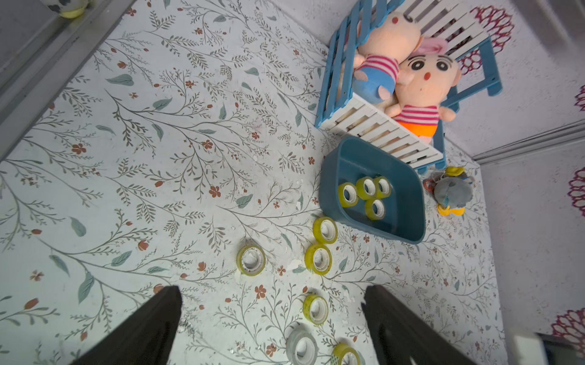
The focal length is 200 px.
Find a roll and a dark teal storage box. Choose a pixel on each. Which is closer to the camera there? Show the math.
Roll: at (324, 226), depth ≈ 40.2 cm
Dark teal storage box: at (356, 160), depth ≈ 47.2 cm
Comparison: 40.2 < 47.2
Closer to the camera: roll
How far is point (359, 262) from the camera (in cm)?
41.8
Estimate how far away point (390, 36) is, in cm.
40.7
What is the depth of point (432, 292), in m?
0.498
